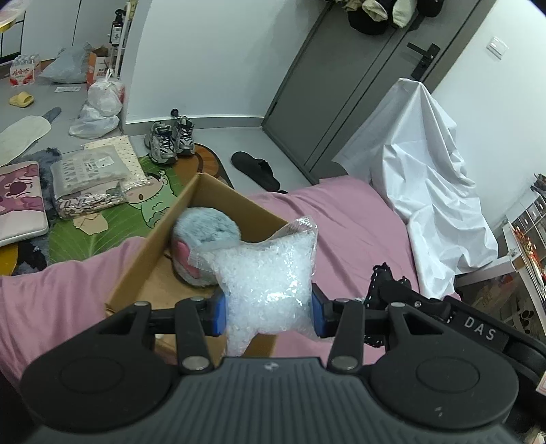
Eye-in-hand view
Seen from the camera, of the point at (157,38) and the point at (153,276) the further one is the point at (157,38).
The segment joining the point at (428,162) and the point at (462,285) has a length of 44.0 centimeters.
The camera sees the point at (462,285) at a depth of 68.1 centimeters.
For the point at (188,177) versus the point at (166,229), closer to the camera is the point at (166,229).
